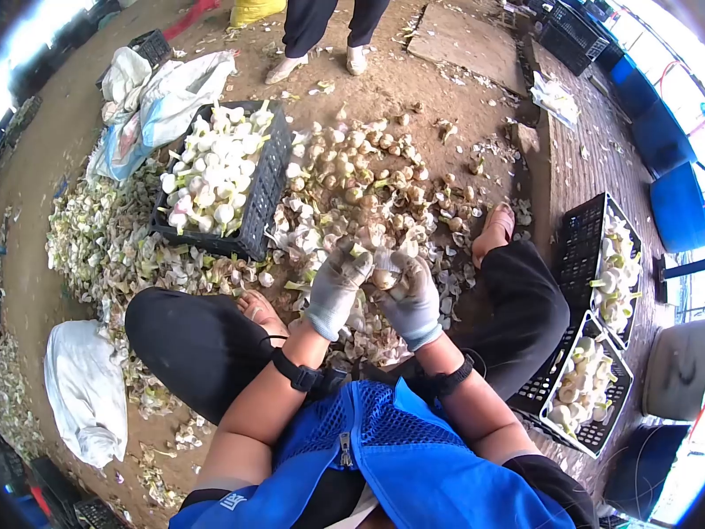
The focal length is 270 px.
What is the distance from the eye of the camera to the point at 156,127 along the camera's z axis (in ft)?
2.337

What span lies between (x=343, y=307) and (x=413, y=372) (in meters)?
0.167

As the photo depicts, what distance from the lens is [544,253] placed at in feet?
2.455

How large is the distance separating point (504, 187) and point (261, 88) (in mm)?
1086

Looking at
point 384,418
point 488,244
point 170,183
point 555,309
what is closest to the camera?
point 384,418

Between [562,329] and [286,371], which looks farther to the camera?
[562,329]

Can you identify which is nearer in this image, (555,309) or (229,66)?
(555,309)

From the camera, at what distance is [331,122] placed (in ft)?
2.947

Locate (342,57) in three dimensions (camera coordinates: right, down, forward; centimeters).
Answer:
(-4.7, -95.8, 98.7)

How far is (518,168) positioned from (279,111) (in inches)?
37.64

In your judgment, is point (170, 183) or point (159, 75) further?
point (159, 75)

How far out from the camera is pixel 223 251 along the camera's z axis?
28.47 inches

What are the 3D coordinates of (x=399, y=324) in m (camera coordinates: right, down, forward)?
(0.064, 0.082, 0.363)

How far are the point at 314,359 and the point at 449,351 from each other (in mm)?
194

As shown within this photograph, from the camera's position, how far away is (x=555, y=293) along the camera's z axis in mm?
405

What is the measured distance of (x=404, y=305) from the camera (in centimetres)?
36.9

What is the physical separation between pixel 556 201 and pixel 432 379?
0.898 metres

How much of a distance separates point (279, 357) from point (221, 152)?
0.518 m

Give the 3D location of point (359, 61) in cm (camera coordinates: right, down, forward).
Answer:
(2.9, -90.0, 95.0)

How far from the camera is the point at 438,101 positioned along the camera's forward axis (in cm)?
99.5

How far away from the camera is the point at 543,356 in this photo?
1.277 feet

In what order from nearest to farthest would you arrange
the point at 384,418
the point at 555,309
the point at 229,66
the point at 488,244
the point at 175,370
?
the point at 384,418 → the point at 175,370 → the point at 555,309 → the point at 488,244 → the point at 229,66

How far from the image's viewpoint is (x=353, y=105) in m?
0.918
